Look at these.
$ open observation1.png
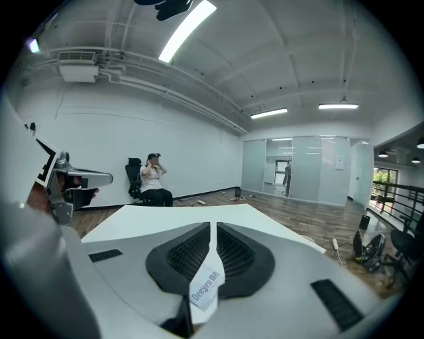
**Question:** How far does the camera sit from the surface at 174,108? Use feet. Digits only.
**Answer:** 8.1

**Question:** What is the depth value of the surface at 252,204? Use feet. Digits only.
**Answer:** 9.2

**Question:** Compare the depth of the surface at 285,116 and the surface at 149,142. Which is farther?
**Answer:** surface at 285,116

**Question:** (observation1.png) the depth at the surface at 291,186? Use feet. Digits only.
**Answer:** 10.4

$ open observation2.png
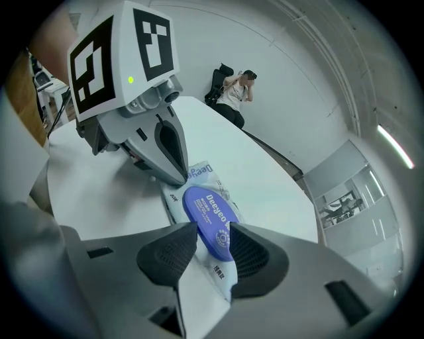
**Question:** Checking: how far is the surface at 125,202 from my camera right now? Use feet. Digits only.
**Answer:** 0.4

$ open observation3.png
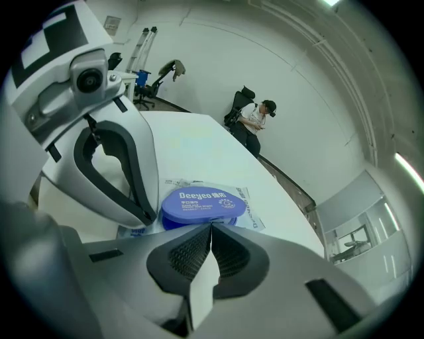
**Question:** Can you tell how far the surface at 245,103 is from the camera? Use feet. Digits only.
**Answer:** 5.3

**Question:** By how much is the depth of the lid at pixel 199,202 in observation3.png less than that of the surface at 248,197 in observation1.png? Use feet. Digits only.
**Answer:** 10.9

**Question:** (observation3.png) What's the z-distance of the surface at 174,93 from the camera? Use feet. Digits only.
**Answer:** 6.2

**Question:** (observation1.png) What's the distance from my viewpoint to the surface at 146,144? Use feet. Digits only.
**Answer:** 6.8

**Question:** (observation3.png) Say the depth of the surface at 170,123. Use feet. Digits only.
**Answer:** 0.9

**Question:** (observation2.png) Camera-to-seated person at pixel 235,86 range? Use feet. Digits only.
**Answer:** 4.1

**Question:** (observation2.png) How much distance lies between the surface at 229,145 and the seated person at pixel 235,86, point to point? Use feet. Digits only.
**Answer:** 5.3

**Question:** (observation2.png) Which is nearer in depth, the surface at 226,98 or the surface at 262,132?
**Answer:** surface at 226,98

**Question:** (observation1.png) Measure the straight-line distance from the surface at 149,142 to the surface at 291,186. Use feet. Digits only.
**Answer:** 15.6

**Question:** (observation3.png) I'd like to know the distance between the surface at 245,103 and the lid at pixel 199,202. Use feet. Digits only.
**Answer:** 6.9

